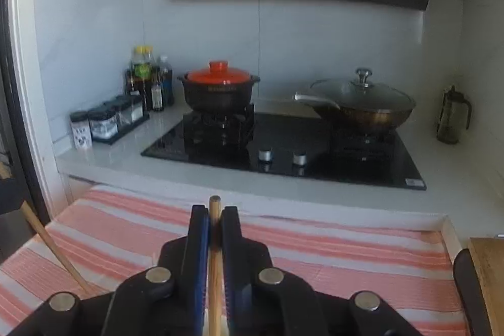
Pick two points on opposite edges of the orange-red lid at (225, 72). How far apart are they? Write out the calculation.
Actual span ≈ 17.9 cm
Edges: (188, 72), (247, 72)
Apparent span = 247 - 188 = 59 px
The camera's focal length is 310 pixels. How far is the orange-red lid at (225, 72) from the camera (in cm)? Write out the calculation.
Distance = focal length · actual span / apparent span = 310 · 17.9 / 59 = 94.1 cm
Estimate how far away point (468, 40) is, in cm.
76.7
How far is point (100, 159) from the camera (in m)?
0.816
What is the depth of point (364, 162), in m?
0.747
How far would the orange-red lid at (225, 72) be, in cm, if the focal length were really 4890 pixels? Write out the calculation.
Distance = focal length · actual span / apparent span = 4890 · 17.9 / 59 = 1483.6 cm
